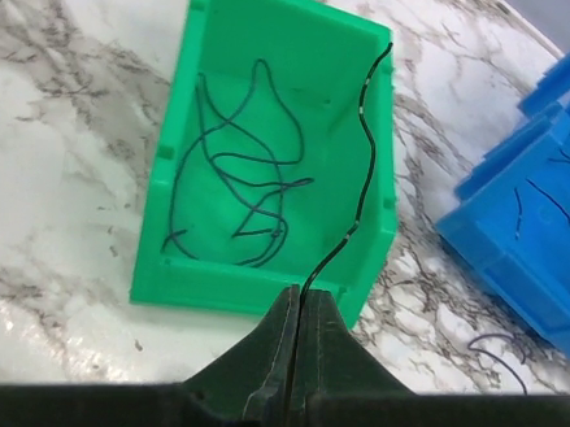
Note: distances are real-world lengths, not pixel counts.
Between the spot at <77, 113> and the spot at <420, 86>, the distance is 26.3 cm.
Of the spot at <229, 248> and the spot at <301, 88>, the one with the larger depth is the spot at <301, 88>.
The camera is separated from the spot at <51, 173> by 29.4 cm.
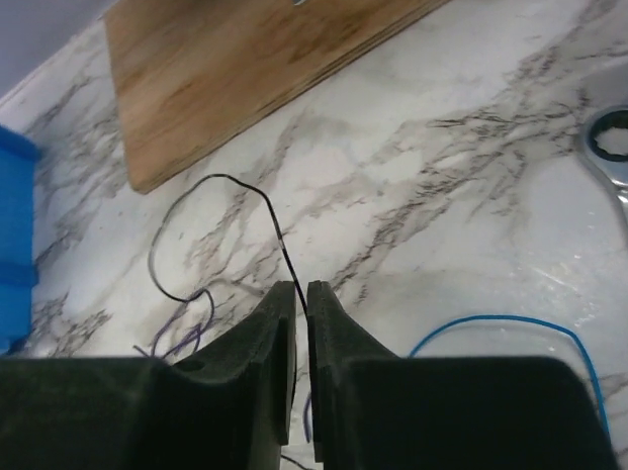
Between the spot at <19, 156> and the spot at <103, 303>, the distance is 19.7 cm.
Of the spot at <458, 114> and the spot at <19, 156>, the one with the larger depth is the spot at <19, 156>.
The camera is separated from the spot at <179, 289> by 27.0 cm.
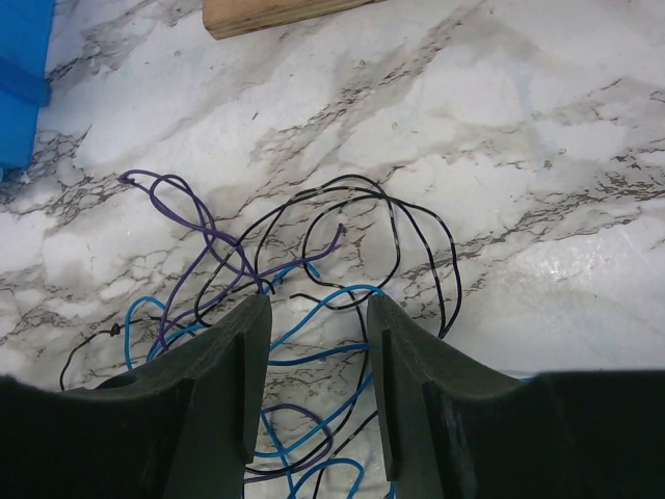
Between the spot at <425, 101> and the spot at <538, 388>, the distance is 18.1 cm.
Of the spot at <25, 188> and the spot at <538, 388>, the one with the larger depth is the spot at <25, 188>.
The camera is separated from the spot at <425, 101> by 19.3 cm.
